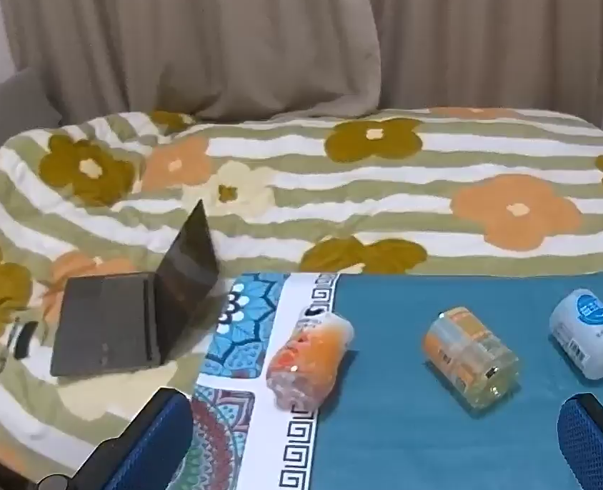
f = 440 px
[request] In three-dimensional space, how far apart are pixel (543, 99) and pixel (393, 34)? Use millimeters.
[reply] Approximately 585 millimeters.
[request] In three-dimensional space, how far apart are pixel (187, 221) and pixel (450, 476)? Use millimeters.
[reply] Approximately 722 millimeters.
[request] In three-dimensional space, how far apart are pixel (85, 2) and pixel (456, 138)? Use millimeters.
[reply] Approximately 1290 millimeters.
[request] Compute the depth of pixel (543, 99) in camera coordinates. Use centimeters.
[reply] Maybe 133.8 centimeters.
